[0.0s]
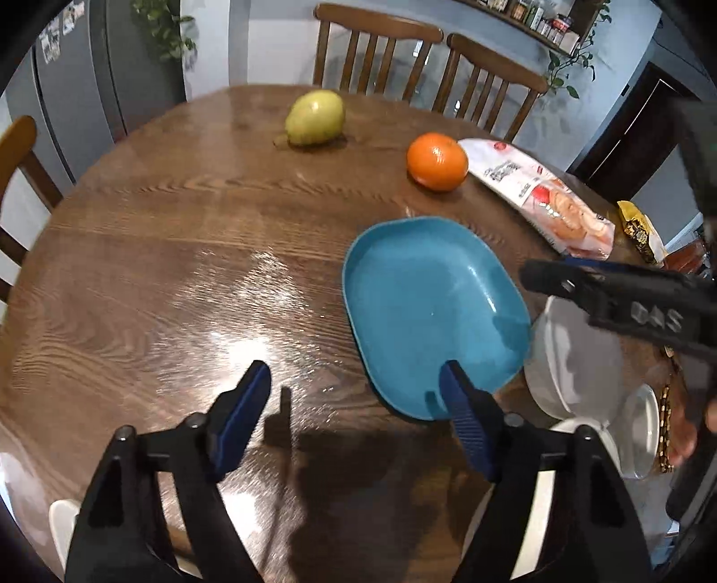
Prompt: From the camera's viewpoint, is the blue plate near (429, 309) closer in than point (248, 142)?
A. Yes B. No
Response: A. Yes

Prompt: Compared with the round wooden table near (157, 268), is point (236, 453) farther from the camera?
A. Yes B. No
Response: B. No

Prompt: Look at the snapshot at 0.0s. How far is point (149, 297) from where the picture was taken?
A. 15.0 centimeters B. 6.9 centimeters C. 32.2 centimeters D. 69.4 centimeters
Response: A. 15.0 centimeters

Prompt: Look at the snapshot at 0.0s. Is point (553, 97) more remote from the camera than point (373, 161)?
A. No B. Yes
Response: B. Yes

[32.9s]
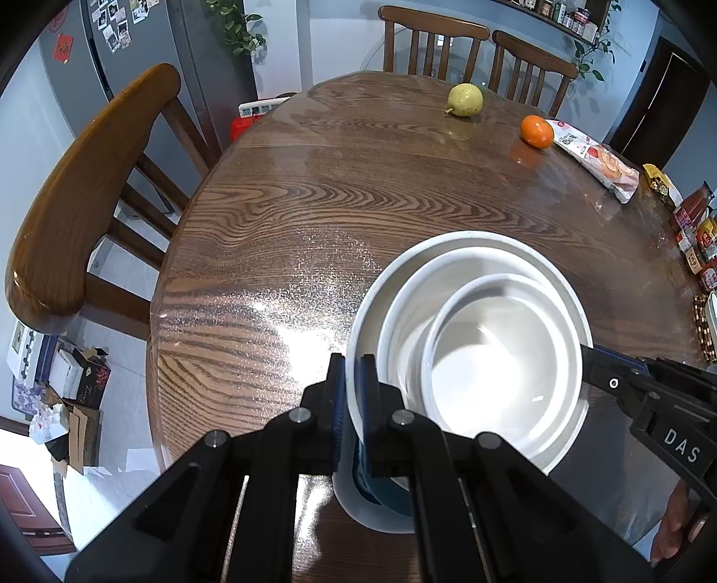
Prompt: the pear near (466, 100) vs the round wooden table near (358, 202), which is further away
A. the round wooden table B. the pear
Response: B. the pear

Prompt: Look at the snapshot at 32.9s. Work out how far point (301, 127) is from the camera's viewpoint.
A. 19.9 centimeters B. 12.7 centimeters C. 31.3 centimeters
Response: C. 31.3 centimeters

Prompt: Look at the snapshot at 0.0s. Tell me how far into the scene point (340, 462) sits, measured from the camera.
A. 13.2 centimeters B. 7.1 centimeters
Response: A. 13.2 centimeters

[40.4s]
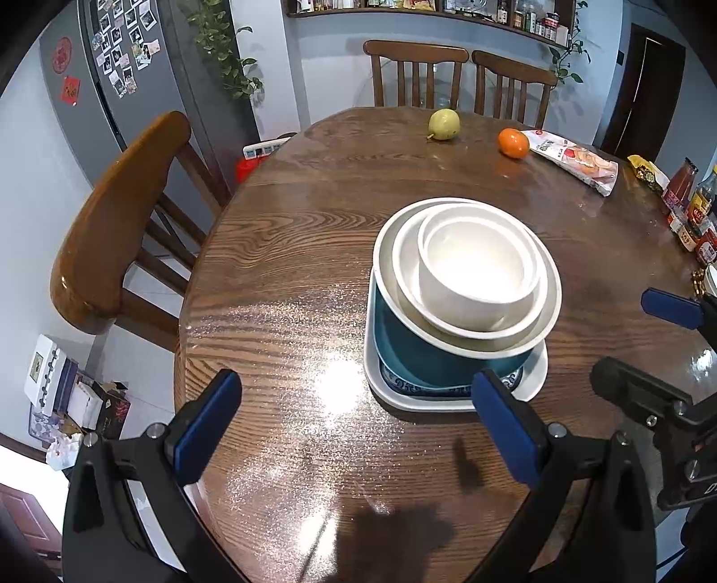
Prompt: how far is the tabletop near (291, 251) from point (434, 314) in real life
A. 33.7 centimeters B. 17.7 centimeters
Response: B. 17.7 centimeters

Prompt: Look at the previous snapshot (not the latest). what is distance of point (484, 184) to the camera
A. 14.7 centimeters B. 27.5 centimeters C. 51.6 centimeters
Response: B. 27.5 centimeters

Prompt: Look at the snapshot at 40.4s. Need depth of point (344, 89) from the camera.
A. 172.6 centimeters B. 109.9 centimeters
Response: B. 109.9 centimeters

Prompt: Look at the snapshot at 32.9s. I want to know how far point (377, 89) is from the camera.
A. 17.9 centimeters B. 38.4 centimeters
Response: B. 38.4 centimeters

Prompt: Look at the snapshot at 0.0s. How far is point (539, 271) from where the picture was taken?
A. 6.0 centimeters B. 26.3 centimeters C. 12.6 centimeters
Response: C. 12.6 centimeters

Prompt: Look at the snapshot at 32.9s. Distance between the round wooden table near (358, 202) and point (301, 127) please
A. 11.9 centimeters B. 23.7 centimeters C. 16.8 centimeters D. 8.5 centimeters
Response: C. 16.8 centimeters

